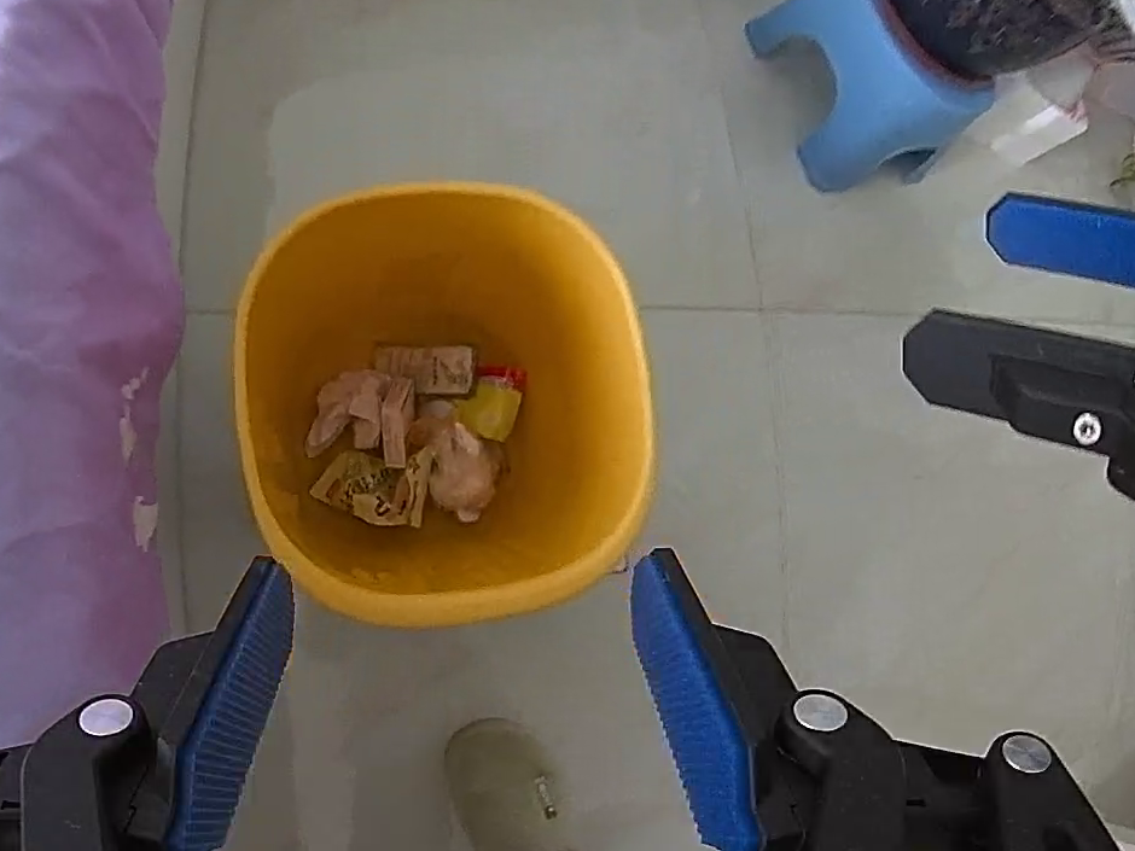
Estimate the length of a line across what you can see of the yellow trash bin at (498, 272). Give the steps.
Actual size ~ 22.4 cm
Edge pixels: (419, 185), (467, 620)
Apparent size = sqrt((467 - 419)**2 + (620 - 185)**2) = 438 px
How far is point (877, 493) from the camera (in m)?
0.830
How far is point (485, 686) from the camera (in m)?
0.707
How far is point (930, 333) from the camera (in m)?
0.113
